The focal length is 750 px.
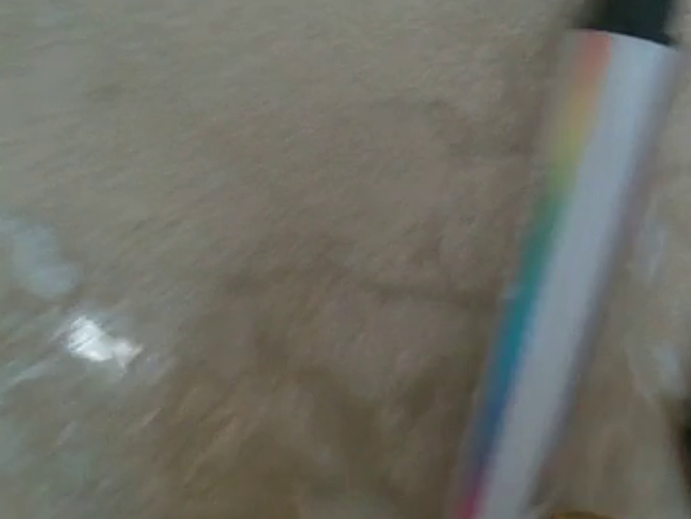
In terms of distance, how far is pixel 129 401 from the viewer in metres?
0.092

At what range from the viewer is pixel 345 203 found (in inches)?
3.36

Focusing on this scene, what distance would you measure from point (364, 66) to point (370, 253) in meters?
0.021

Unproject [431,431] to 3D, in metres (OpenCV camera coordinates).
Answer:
(0.011, 0.021, 0.091)

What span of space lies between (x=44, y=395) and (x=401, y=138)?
0.052 m

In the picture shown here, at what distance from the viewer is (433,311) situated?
0.088 m

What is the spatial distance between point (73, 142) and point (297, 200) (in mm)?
25

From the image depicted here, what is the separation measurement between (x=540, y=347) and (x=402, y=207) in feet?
0.073

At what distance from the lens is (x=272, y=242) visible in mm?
87

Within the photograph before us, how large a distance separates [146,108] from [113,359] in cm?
3.0

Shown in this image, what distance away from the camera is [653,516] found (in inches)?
3.66

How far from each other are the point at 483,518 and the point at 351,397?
2.2 cm

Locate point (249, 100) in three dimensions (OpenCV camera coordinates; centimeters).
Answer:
(-1.0, -1.7, 8.3)

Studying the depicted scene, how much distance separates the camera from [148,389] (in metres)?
0.092

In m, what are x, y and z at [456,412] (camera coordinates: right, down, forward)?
(0.014, 0.019, 0.091)

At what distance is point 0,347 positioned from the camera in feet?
0.299

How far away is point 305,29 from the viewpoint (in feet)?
0.267

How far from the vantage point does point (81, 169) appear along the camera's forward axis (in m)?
0.086
